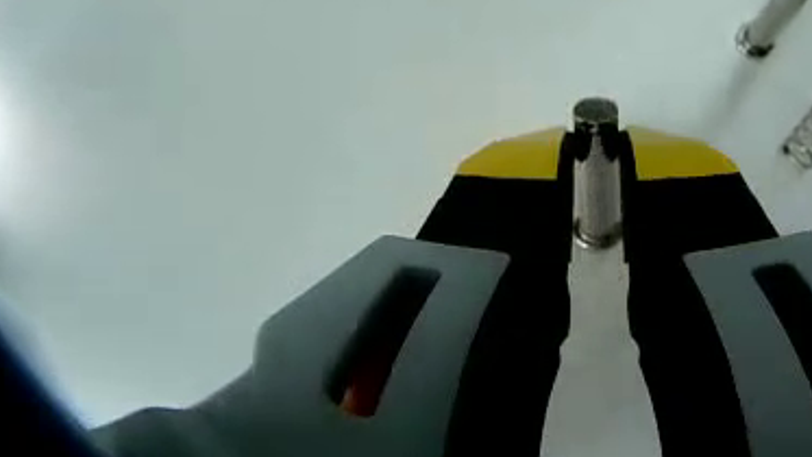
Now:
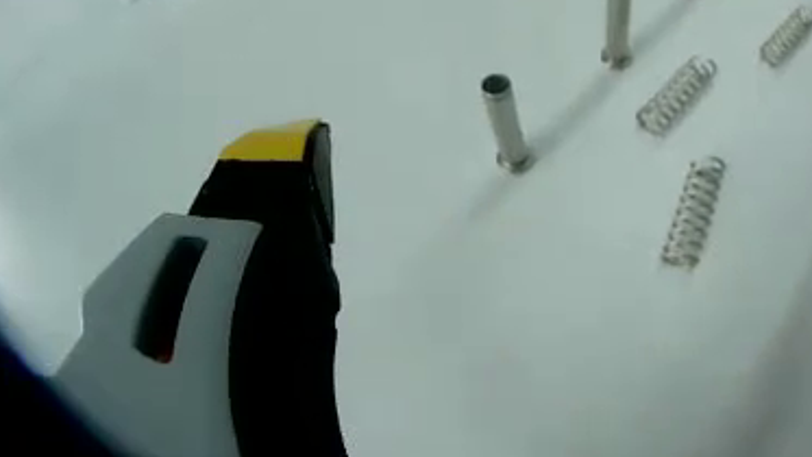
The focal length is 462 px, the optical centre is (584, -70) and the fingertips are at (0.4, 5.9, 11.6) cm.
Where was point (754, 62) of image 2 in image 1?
out of view
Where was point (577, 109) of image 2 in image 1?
[710, 117]
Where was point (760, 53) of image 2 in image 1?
out of view
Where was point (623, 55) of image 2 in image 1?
[770, 44]
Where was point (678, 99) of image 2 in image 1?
out of view
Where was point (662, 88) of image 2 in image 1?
out of view
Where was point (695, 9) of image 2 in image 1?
out of view
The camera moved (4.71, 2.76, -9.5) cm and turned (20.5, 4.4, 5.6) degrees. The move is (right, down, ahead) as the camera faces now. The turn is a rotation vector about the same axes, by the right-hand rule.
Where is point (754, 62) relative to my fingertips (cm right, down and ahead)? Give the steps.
Match in image 1: out of view, so can't triangulate
Estimated depth ≈ 24.6 cm
Right of the camera ≈ 9.8 cm
Down from the camera ≈ 7.6 cm
From the fingertips = (right, down, depth) − fingertips = (9.8, 7.6, 24.6) − (0.4, 5.9, 11.6) = (9.4, 1.7, 13.0) cm
Between the fingers? no
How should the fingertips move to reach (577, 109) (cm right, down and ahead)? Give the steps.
Match in image 1: (710, 117)
Lens distortion: significant, but it mostly cancels in the depth
With the camera's turn undone = (710, 117) rotated by (-20.5, -4.4, -5.6) degrees = (729, 329)
Shift in y = 329 − 109 = 220 px
Pixels from centre = 329 − (-70) = 399 px
Depth = (focal length × move down − pixels from centre × move ahead) / shift = (462 × 2.76 − 399 × (-9.5)) / 220 = (1275.12 − (-3790.5)) / 220 = 5065.62 / 220 = 23.0 cm
Right of the camera ≈ -0.3 cm
Down from the camera ≈ 9.5 cm
From the fingertips = (right, down, depth) − fingertips = (-0.3, 9.5, 23.0) − (0.4, 5.9, 11.6) = (-0.7, 3.6, 11.4) cm
Between the fingers? no
